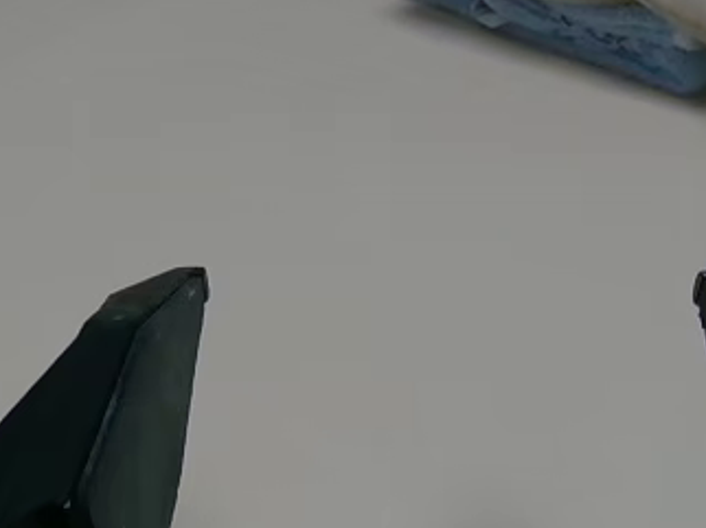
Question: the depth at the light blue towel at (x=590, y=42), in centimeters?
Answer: 42.2 cm

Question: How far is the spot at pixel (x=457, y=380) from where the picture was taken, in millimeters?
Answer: 249 mm

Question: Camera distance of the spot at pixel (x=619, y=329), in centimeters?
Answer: 26.7 cm

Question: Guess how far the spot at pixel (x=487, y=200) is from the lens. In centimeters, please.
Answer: 32.5 cm

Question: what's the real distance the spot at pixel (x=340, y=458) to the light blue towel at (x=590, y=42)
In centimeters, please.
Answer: 28.0 cm

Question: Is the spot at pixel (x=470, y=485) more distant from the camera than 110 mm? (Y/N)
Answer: Y

